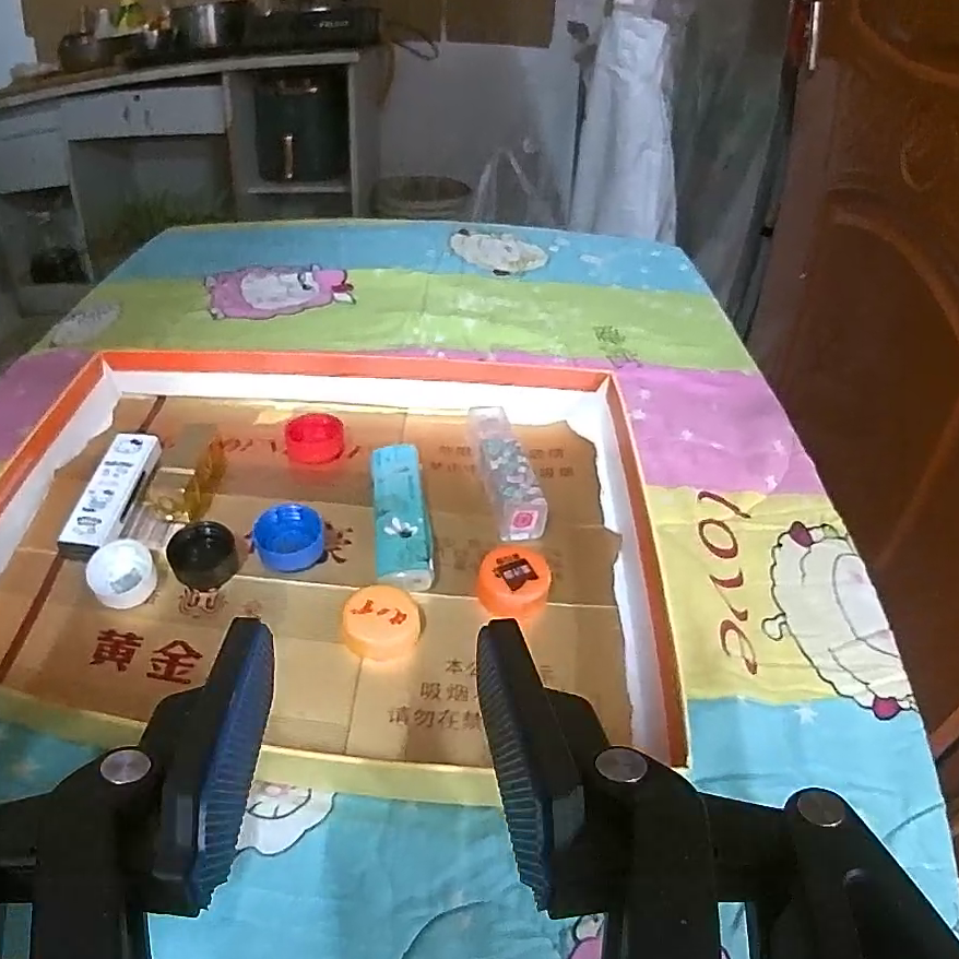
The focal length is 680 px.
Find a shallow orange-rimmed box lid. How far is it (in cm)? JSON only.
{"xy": [382, 623], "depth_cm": 24.8}
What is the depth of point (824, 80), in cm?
71.1
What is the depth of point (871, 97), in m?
0.583
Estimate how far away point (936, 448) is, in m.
0.498
